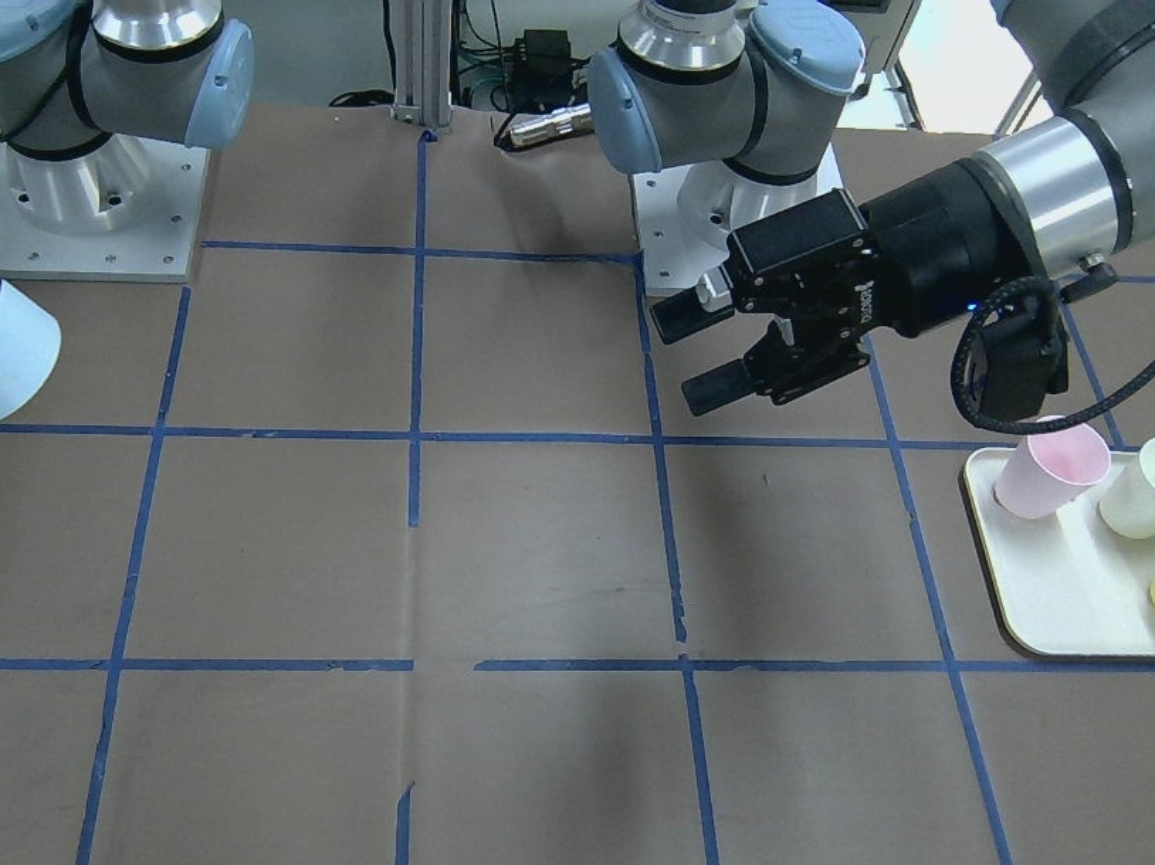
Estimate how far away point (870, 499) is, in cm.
95.7
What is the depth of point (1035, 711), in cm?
86.1
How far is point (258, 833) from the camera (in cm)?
77.6
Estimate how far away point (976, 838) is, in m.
0.801
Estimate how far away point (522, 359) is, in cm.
102.9
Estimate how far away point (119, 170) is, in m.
1.043
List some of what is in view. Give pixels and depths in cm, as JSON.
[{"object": "aluminium frame post", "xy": [423, 29], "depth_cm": 109.1}, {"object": "white plastic tray", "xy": [1067, 586], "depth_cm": 91.7}]
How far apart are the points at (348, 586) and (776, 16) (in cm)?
67.0
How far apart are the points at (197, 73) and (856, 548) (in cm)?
74.9
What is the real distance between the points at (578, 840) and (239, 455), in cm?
47.3
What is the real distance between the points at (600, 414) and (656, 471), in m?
0.082
